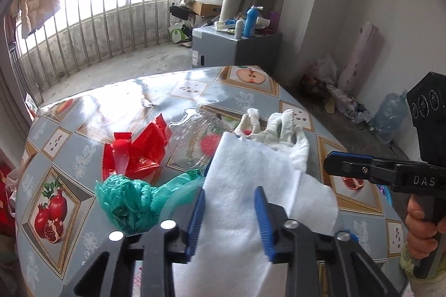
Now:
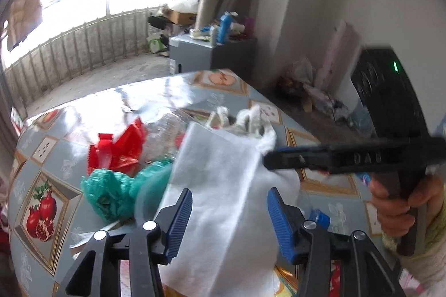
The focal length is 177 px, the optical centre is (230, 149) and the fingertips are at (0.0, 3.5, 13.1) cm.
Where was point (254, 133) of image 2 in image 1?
[286, 140]
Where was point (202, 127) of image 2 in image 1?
[236, 137]
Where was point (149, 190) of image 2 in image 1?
[175, 206]
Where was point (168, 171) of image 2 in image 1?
[197, 186]
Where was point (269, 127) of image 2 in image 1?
[301, 134]
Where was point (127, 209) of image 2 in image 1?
[147, 223]
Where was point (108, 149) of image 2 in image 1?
[125, 149]
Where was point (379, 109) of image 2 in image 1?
[432, 135]
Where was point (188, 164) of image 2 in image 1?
[220, 178]
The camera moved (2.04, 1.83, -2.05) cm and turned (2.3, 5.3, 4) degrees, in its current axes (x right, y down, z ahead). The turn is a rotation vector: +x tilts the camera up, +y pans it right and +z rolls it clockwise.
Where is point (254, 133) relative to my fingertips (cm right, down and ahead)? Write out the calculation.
In image 1: (286, 140)
Lens distortion: too large to triangulate
Estimated depth ≈ 29.0 cm
Right of the camera = (x - centre x) * depth / focal length = (254 - 230) * 29.0 / 177 = 3.9 cm
Down from the camera = (y - centre y) * depth / focal length = (133 - 149) * 29.0 / 177 = -2.6 cm
Offset = (right, down, depth) - fingertips = (3.9, -2.6, 29.0) - (0.0, 3.5, 13.1) = (3.9, -6.1, 15.9) cm
If I closed now, would that point be between the fingertips? no
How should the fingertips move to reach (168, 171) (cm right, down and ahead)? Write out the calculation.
In image 1: (197, 186)
Lens distortion: small
Corrected for the turn = (197, 186) rotated by (-2.3, -5.3, -4) degrees = (182, 197)
Parallax in y = 197 - 171 = 26 px
Pixels from centre = 197 - 149 = 48 px
Depth = (focal length * move down - pixels from centre * move ahead) / parallax = (177 * 1.83 - 48 * (-2.05)) / 26 = (323.91 - (-98.4)) / 26 = 422.31 / 26 = 16.2 cm
Right of the camera ≈ -6.0 cm
Down from the camera ≈ 2.1 cm
Offset = (right, down, depth) - fingertips = (-6.0, 2.1, 16.2) - (0.0, 3.5, 13.1) = (-6.0, -1.4, 3.1) cm
If I closed now, would that point be between the fingertips? no
